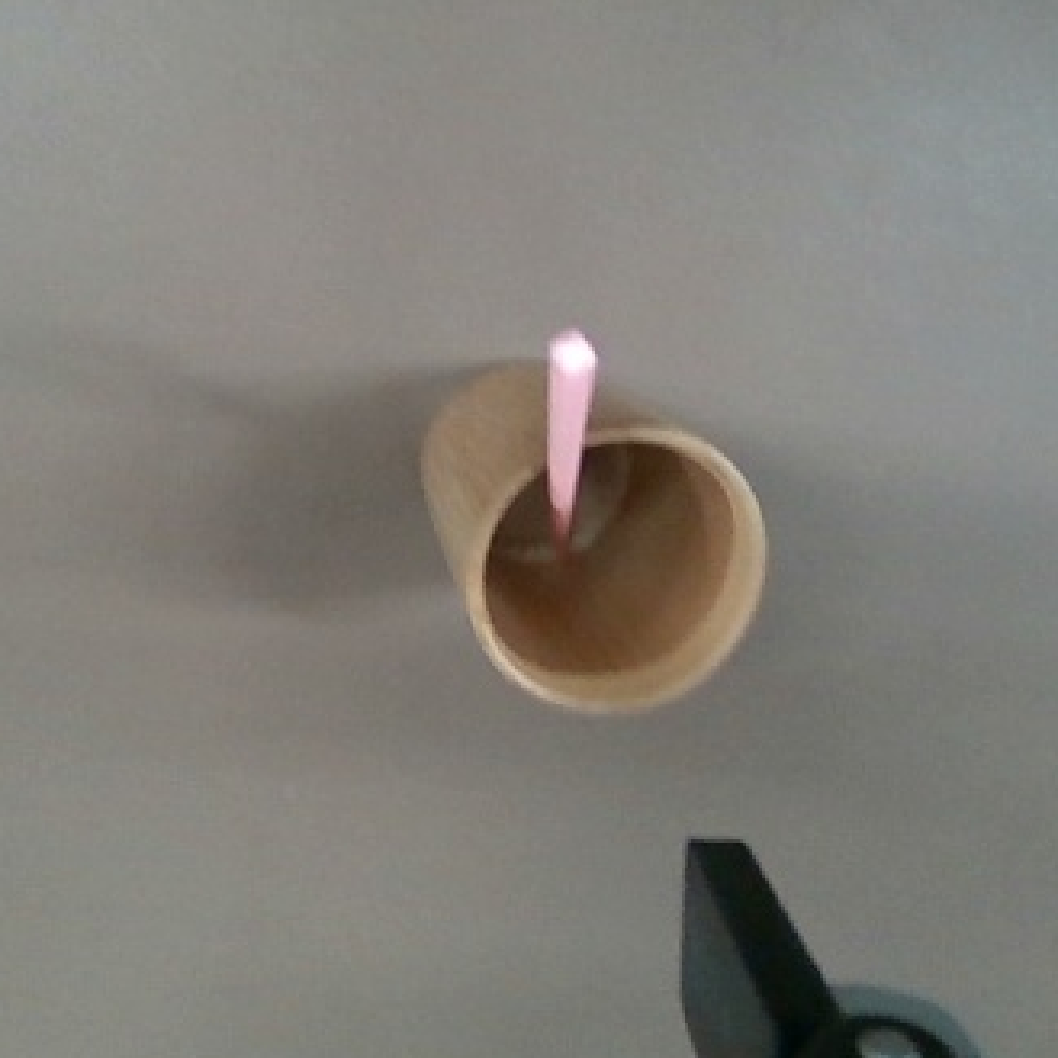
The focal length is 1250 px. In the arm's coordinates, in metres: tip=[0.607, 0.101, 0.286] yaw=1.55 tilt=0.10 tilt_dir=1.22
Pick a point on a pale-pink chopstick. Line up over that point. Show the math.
Pale-pink chopstick: pixel (564, 432)
Going straight down, the gripper lands at: (297, 459)
Gap right in the picture ≈ 0.060 m
Gap up in the picture ≈ 0.034 m
Picture right, in the arm's axes = (cos(yaw), sin(yaw)) = (cos(1.55), sin(1.55)) = (0.021, 1.000)
Picture up, in the arm's axes = (-sin(yaw), cos(yaw)) = (-1.000, 0.021)
Move = gap right × picture right + gap up × picture up = 0.060 × (0.021, 1.000) + 0.034 × (-1.000, 0.021) = (-0.033, 0.061) m
Goal = tip + move = (0.607, 0.101) + (-0.033, 0.061) = (0.574, 0.162) m
Length of the move = √((-0.033)² + 0.061²) = 0.069 m
Lined up already (within 0.02 m)? 0.069 ≥ 0.02, so no
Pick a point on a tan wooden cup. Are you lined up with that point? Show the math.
Tan wooden cup: pixel (612, 580)
Going straight down, the gripper lands at: (297, 459)
Gap right in the picture ≈ 0.103 m
Gap up in the picture ≈ -0.035 m
Picture right, in the arm's axes = (cos(yaw), sin(yaw)) = (cos(1.55), sin(1.55)) = (0.021, 1.000)
Picture up, in the arm's axes = (-sin(yaw), cos(yaw)) = (-1.000, 0.021)
Move = gap right × picture right + gap up × picture up = 0.103 × (0.021, 1.000) + (-0.035) × (-1.000, 0.021) = (0.037, 0.102) m
Goal = tip + move = (0.607, 0.101) + (0.037, 0.102) = (0.644, 0.203) m
Length of the move = √(0.037² + 0.102²) = 0.109 m
Lined up (within 0.02 m)? 0.109 ≥ 0.02, so no
